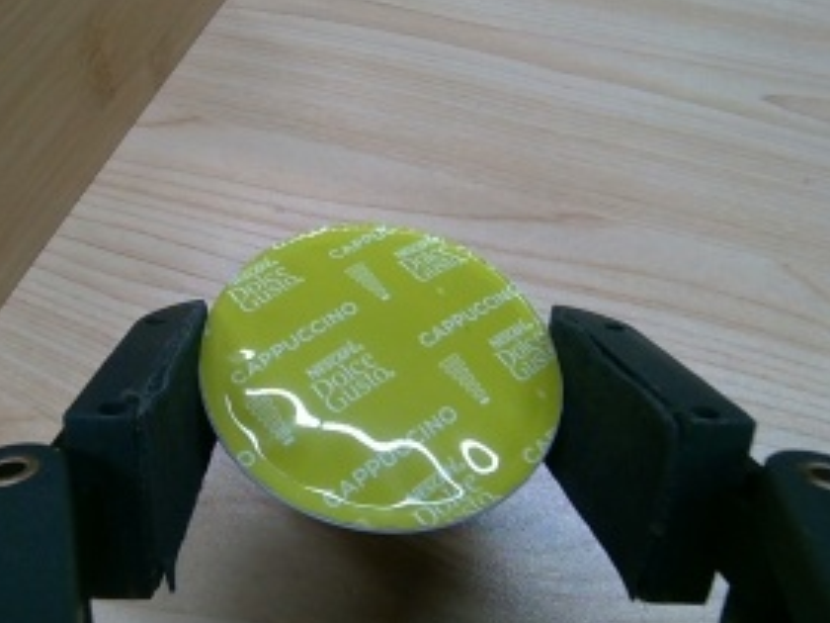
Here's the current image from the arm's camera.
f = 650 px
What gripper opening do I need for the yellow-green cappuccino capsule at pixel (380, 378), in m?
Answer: 0.047 m
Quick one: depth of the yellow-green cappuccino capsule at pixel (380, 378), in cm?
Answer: 8.2 cm
